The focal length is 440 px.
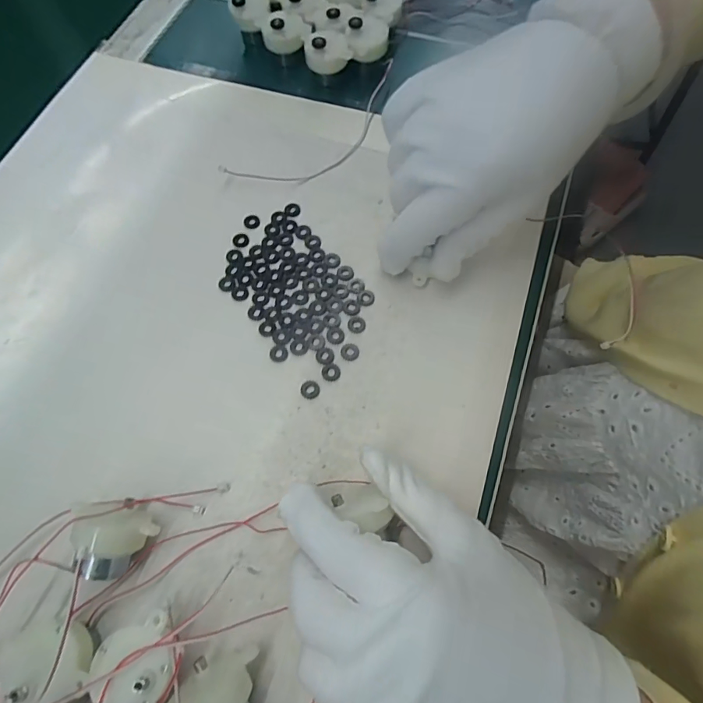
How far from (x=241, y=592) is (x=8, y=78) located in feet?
3.292

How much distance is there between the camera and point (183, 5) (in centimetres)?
38.1

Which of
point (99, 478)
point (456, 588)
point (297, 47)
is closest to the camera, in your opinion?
point (456, 588)

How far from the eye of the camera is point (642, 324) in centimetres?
27.1

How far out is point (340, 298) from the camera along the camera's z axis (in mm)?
268

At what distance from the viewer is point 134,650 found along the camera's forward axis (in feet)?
0.587

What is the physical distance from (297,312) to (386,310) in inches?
2.13

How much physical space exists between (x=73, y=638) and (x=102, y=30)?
3.297ft

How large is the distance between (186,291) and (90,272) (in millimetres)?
68

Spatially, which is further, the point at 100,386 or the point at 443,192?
the point at 100,386

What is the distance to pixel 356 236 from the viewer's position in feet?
0.938

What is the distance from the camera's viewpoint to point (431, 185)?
0.212 metres

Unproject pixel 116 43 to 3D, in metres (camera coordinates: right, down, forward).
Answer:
(-0.197, -0.258, 0.364)

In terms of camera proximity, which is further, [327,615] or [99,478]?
[99,478]

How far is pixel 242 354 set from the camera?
0.254 m

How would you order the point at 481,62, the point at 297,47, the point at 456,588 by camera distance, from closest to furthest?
1. the point at 456,588
2. the point at 481,62
3. the point at 297,47

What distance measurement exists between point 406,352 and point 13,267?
0.261m

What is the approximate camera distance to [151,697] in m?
0.174

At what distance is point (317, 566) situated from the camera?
17.8cm

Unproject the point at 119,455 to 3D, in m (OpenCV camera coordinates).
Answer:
(-0.127, 0.057, 0.238)

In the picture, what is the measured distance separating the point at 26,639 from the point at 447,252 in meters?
0.265

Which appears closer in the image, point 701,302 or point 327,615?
point 327,615

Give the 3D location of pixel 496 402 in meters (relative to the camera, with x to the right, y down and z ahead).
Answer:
(0.080, 0.028, 0.240)
